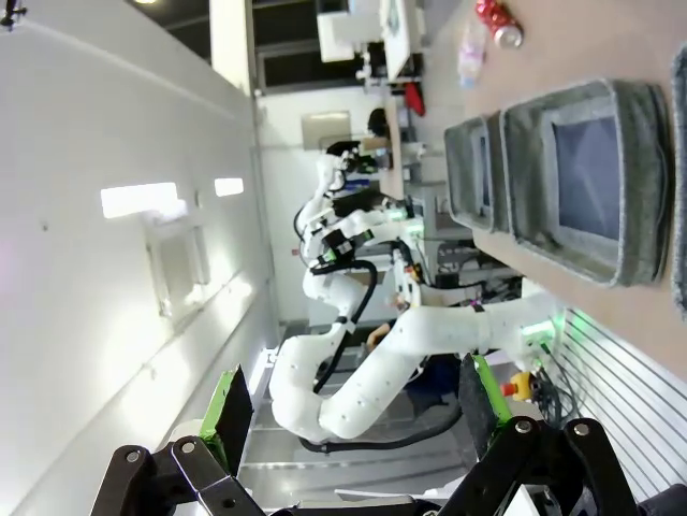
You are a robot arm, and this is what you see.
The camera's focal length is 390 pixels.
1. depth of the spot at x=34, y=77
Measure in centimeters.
I'd estimate 134.3cm.
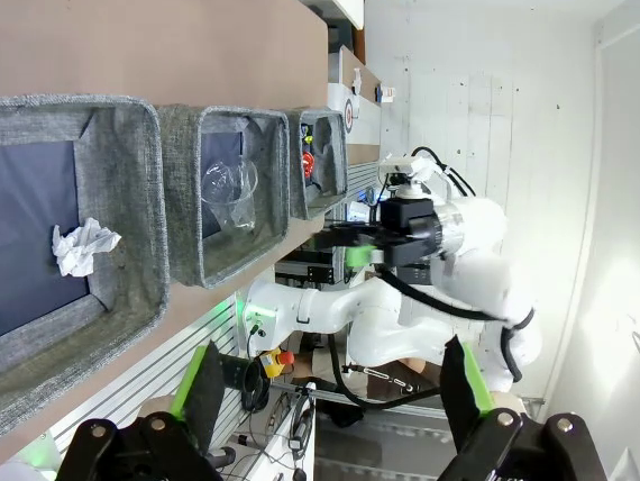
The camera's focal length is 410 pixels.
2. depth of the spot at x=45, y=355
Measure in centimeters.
I'd estimate 30.9cm.
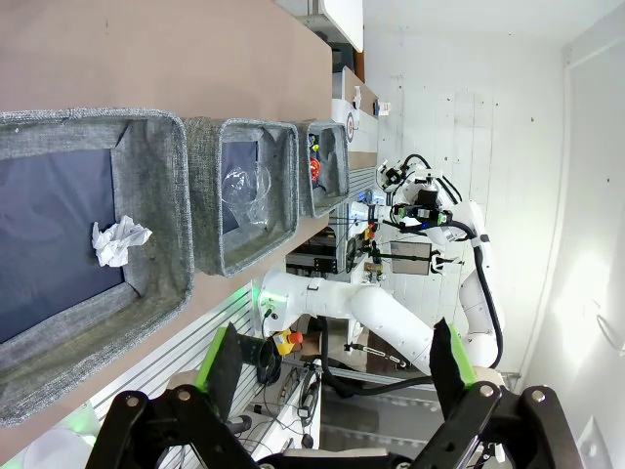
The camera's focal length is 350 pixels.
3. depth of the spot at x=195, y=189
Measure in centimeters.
I'd estimate 44.4cm.
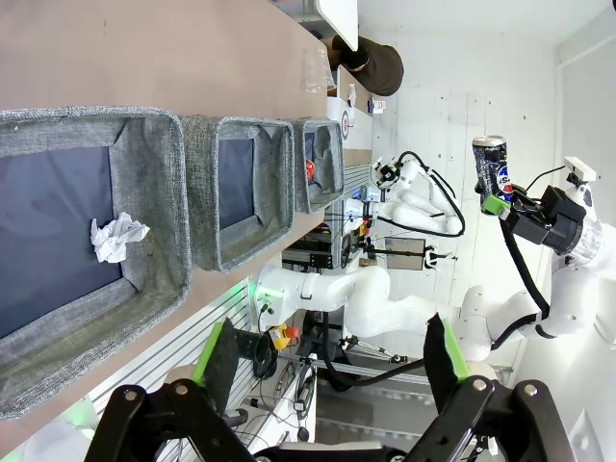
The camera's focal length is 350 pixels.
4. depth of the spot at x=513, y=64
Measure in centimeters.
I'd estimate 275.7cm.
